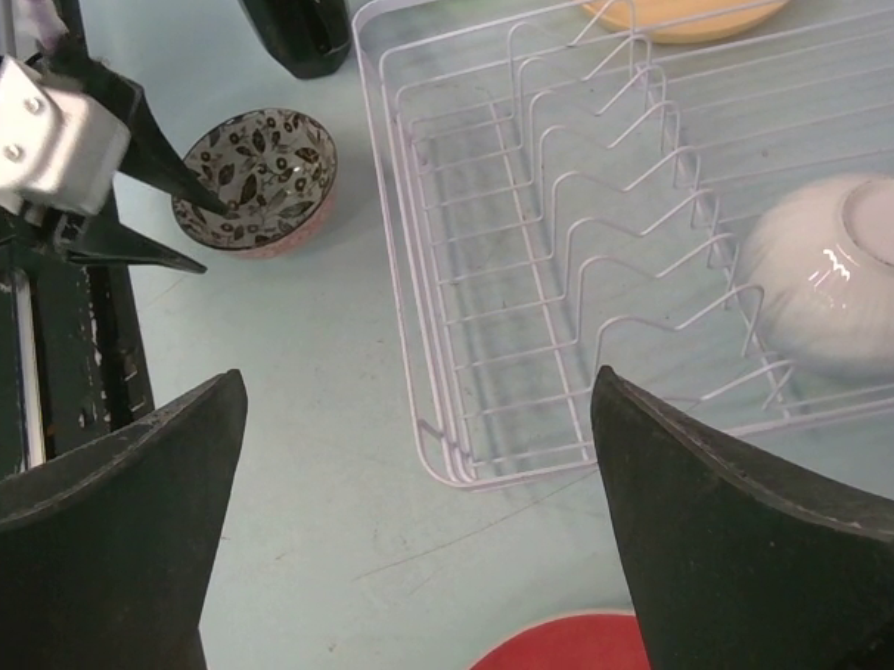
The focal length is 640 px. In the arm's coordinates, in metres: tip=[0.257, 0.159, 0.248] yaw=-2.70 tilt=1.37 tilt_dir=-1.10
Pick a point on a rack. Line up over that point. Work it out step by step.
Rack: pixel (589, 152)
Spot straight below the gripper: (480, 535)
Error right in the image ≈ 0.090 m
Error up in the image ≈ 0.263 m
Image right, in the arm's axes = (cos(yaw), sin(yaw)) = (cos(-2.70), sin(-2.70)) = (-0.904, -0.427)
Image up, in the arm's axes = (-sin(yaw), cos(yaw)) = (0.427, -0.904)
Move = error right · image right + error up · image up = 0.090 · (-0.904, -0.427) + 0.263 · (0.427, -0.904) = (0.031, -0.276) m
Target = tip + move = (0.257, 0.159) + (0.031, -0.276) = (0.288, -0.117) m
Length of the move = √(0.031² + (-0.276)²) = 0.278 m
Lined up before moving (within 0.02 m)? 0.278 ≥ 0.02, so no
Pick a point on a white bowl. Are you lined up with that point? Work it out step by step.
White bowl: pixel (862, 256)
Spot straight below the gripper: (480, 535)
Error right in the image ≈ 0.193 m
Error up in the image ≈ 0.110 m
Image right, in the arm's axes = (cos(yaw), sin(yaw)) = (cos(-2.70), sin(-2.70)) = (-0.904, -0.427)
Image up, in the arm's axes = (-sin(yaw), cos(yaw)) = (0.427, -0.904)
Move = error right · image right + error up · image up = 0.193 · (-0.904, -0.427) + 0.110 · (0.427, -0.904) = (-0.128, -0.182) m
Target = tip + move = (0.257, 0.159) + (-0.128, -0.182) = (0.129, -0.023) m
Length of the move = √((-0.128)² + (-0.182)²) = 0.223 m
Lined up (within 0.02 m)? 0.223 ≥ 0.02, so no
